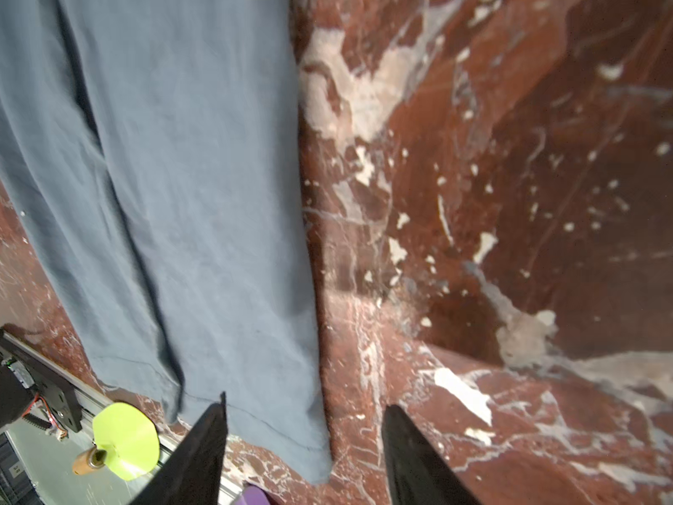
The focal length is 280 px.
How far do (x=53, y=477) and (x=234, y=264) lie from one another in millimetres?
713

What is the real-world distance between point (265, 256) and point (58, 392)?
36.2 cm

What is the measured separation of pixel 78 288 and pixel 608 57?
29.3cm

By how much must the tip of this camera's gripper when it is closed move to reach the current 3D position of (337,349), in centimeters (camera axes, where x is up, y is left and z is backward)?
(0.7, -1.3, -4.4)

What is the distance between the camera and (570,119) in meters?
0.085

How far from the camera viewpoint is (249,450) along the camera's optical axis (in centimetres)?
19.1

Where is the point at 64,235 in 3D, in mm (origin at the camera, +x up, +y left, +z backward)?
(11, 182, -168)

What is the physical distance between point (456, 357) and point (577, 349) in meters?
0.036

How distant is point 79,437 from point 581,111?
525 mm

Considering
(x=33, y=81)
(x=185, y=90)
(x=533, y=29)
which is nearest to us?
(x=533, y=29)

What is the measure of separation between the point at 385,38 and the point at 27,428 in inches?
29.25

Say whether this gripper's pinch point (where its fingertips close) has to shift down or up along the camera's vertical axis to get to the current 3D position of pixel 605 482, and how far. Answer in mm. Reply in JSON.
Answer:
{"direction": "down", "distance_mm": 26}

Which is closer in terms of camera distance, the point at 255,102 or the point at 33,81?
the point at 255,102

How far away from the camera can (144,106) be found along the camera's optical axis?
114 mm

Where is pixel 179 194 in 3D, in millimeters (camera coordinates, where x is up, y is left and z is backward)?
(25, 73, -122)

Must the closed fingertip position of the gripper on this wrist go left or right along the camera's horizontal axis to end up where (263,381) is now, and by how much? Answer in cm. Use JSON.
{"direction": "left", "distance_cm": 2.6}

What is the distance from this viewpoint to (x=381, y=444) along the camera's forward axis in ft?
0.480

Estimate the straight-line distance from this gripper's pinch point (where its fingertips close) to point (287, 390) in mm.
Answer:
53

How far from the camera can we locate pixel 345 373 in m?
0.140

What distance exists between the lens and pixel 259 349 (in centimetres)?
14.2

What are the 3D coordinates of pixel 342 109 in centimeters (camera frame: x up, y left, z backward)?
(4.7, -0.1, -10.2)

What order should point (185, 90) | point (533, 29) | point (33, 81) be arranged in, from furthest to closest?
1. point (33, 81)
2. point (185, 90)
3. point (533, 29)

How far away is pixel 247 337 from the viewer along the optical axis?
142 mm

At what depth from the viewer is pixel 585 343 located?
0.102 meters

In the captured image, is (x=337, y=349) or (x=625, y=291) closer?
(x=625, y=291)

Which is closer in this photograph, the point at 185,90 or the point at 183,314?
the point at 185,90

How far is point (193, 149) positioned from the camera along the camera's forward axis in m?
0.114
